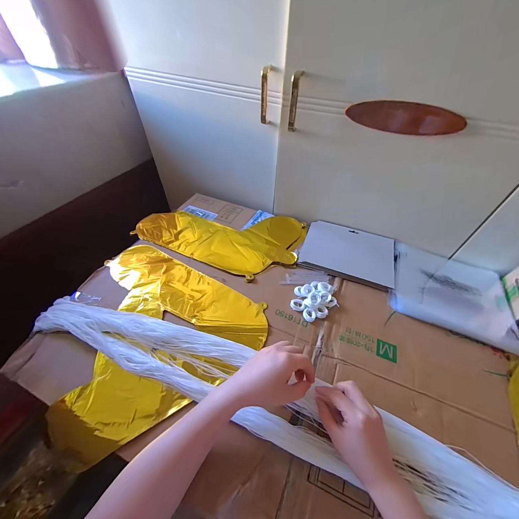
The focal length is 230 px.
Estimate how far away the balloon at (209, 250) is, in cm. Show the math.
Endpoints: (131, 233), (302, 243)
Real size ≈ 44.4 cm
Apparent size = √((302 − 131)² + (243 − 233)²) = 171 px
Depth = focal length × real size / apparent size = 230 × 44.4 / 171 = 59.7 cm
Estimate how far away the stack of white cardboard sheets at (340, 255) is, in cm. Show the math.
Endpoints: (301, 247), (394, 272)
Real size ≈ 23.3 cm
Apparent size = √((394 − 301)² + (272 − 247)²) = 96 px
Depth = focal length × real size / apparent size = 230 × 23.3 / 96 = 55.8 cm
